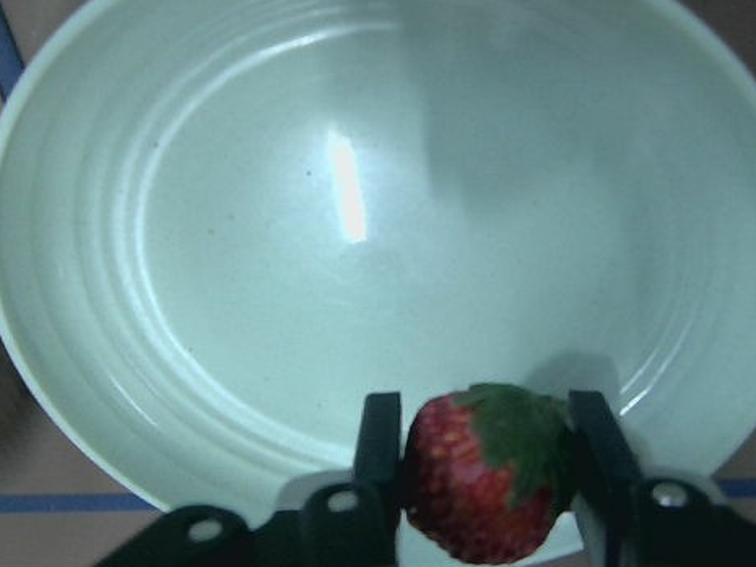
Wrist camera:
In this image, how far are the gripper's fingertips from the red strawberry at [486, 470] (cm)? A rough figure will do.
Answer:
2 cm.
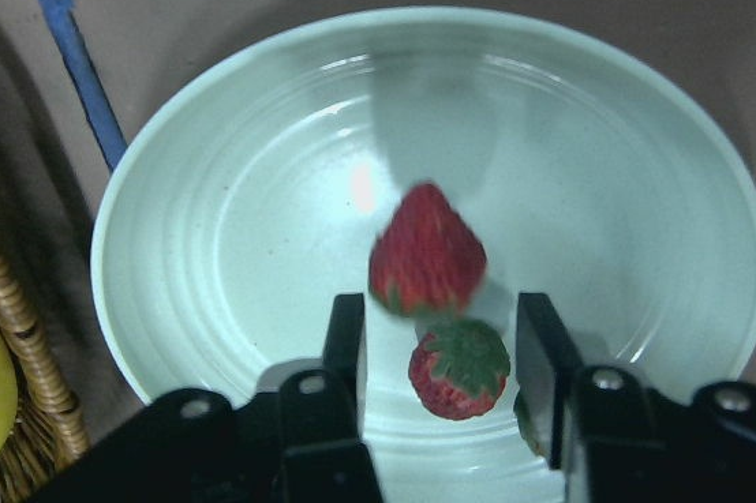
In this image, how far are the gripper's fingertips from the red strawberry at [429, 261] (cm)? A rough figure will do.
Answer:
2 cm.
